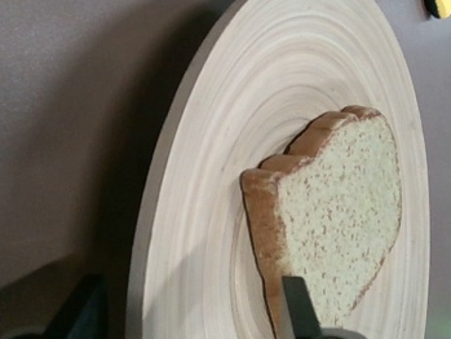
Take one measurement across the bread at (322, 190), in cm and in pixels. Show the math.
True size ≈ 11.4 cm
Opposite edges: (310, 123), (347, 316)
Apparent size = √((347 − 310)² + (316 − 123)²) = 197 px
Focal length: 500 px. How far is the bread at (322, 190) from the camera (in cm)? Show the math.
Distance = focal length × true size / apparent size = 500 × 11.4 / 197 = 28.9 cm
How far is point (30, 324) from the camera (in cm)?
16.6
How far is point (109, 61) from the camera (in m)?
0.196
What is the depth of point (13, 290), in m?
0.161
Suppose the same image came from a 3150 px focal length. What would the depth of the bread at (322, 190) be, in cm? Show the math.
Distance = focal length × true size / apparent size = 3150 × 11.4 / 197 = 182.3 cm
